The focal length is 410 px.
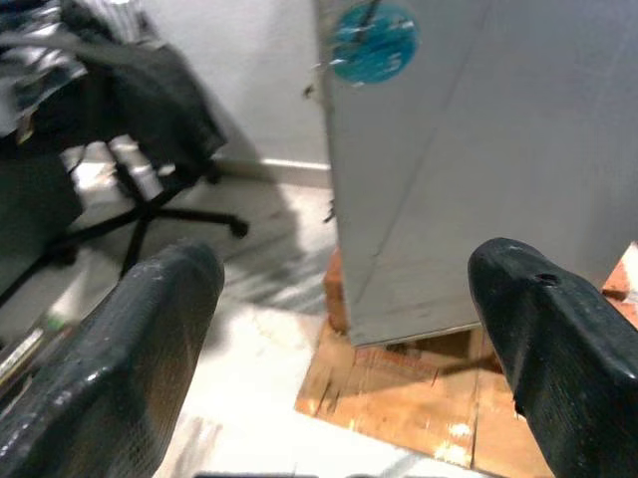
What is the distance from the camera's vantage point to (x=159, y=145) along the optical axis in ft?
2.71

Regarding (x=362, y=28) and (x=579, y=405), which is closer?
(x=579, y=405)

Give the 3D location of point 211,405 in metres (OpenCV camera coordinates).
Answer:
(-0.243, 0.368, 0.871)

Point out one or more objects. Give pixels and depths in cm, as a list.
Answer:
- round blue sticker (373, 40): 33.8 cm

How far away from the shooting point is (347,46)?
0.34m

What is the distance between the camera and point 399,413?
0.82m

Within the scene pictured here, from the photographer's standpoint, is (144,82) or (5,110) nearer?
(5,110)

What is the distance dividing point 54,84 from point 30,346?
1.744 ft

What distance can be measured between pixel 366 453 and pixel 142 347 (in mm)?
828

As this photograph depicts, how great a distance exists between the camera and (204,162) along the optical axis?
92.7 cm

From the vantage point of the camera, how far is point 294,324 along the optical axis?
987 mm

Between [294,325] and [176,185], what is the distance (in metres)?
0.42

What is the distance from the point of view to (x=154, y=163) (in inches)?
32.37

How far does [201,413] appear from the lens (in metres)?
0.86

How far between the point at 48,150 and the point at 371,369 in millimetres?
812

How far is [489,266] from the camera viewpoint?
0.09m

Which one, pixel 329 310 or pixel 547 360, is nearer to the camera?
pixel 547 360

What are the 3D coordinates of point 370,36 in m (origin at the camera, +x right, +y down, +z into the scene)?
(0.039, -0.167, 0.336)
